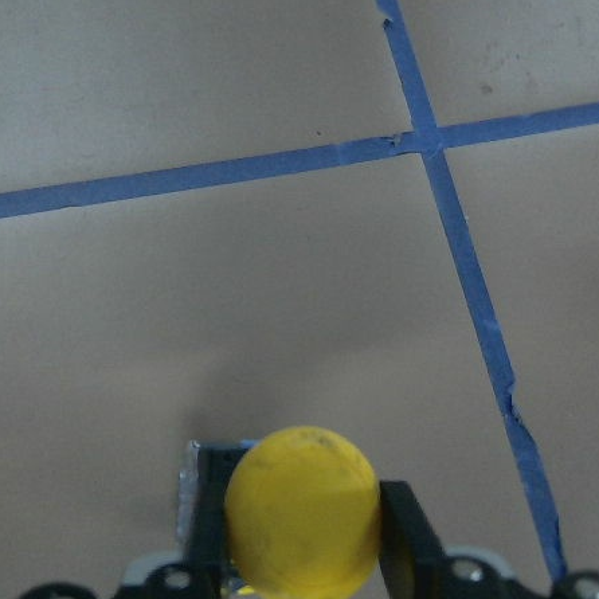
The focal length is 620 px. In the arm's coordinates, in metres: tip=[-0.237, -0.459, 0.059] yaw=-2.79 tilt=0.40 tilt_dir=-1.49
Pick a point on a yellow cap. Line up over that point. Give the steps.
Yellow cap: pixel (302, 516)
Spot straight below the gripper: (303, 527)
Offset right in the picture ≈ -0.004 m
Offset up in the picture ≈ 0.004 m
Picture right, in the arm's axes = (cos(yaw), sin(yaw)) = (cos(-2.79), sin(-2.79)) = (-0.939, -0.344)
Picture up, in the arm's axes = (-sin(yaw), cos(yaw)) = (0.344, -0.939)
Move = offset right · picture right + offset up · picture up = -0.004 · (-0.939, -0.344) + 0.004 · (0.344, -0.939) = (0.005, -0.002) m
Target = tip + move = (-0.237, -0.459) + (0.005, -0.002) = (-0.232, -0.461) m
Length of the move = √(0.005² + (-0.002)²) = 0.005 m
Lined up to begin with (within 0.02 m)? 0.005 < 0.02, so yes
